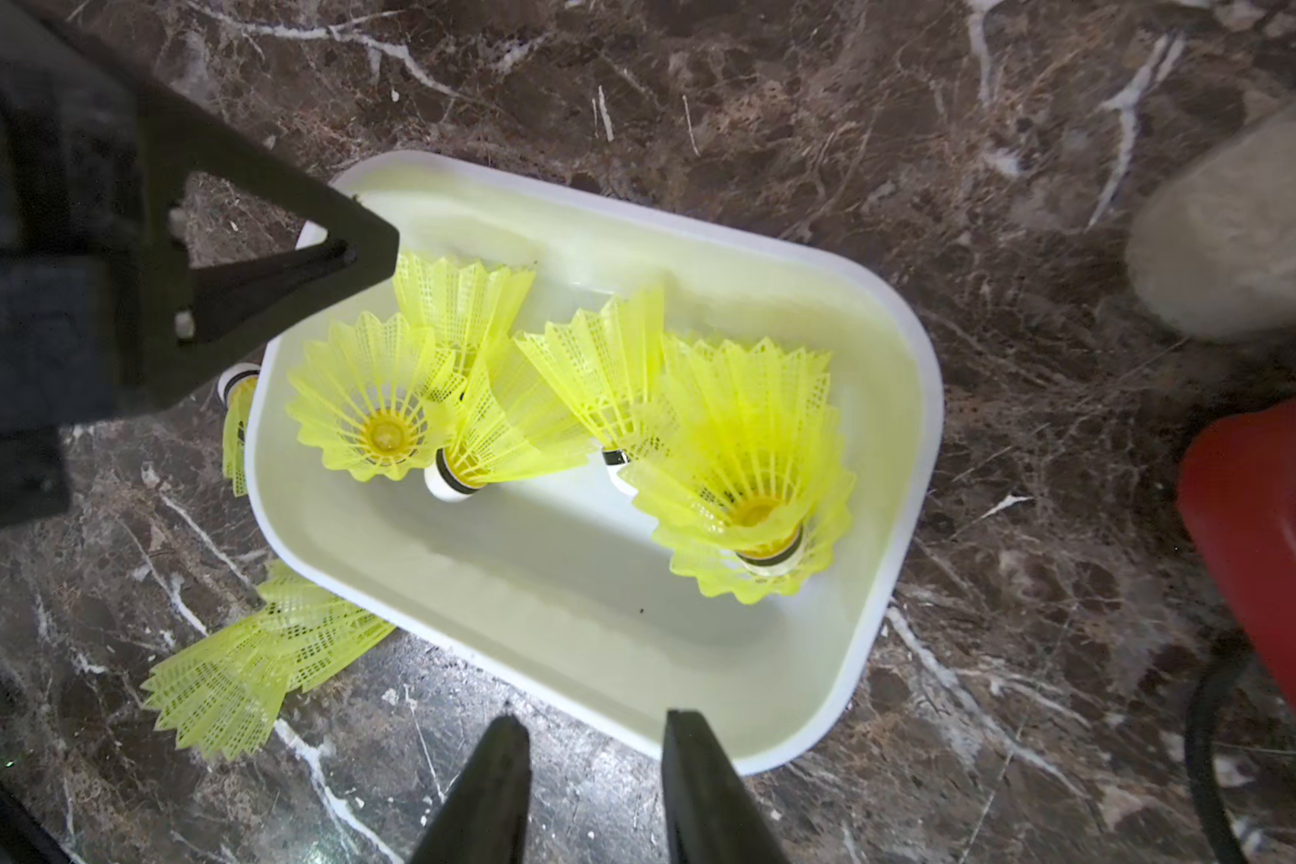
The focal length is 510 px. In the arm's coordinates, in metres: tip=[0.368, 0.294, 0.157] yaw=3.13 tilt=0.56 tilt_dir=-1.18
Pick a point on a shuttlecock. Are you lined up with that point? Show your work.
Shuttlecock: pixel (378, 383)
Where the gripper would land: (673, 585)
Gap right in the image ~ -0.124 m
Gap up in the image ~ 0.083 m
Image right, in the arm's axes = (cos(yaw), sin(yaw)) = (cos(3.13), sin(3.13)) = (-1.000, 0.012)
Image up, in the arm's axes = (-sin(yaw), cos(yaw)) = (-0.012, -1.000)
Move = gap right * image right + gap up * image up = -0.124 * (-1.000, 0.012) + 0.083 * (-0.012, -1.000) = (0.123, -0.084) m
Goal = tip + move = (0.368, 0.294) + (0.123, -0.084) = (0.491, 0.210) m
Length of the move = sqrt(0.123**2 + (-0.084)**2) = 0.149 m
Lined up (within 0.02 m)? 0.149 >= 0.02, so no
